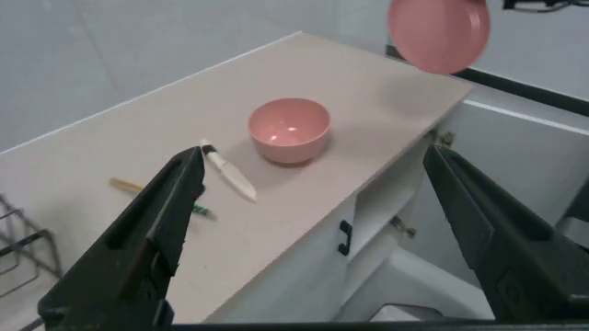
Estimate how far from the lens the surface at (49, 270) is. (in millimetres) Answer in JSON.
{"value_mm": 394}
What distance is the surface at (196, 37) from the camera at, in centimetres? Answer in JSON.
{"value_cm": 78.4}
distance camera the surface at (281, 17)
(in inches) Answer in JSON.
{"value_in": 37.8}
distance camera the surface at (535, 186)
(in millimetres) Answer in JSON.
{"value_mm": 714}
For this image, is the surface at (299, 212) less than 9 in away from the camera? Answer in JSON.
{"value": false}
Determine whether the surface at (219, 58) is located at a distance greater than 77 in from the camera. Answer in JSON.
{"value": false}
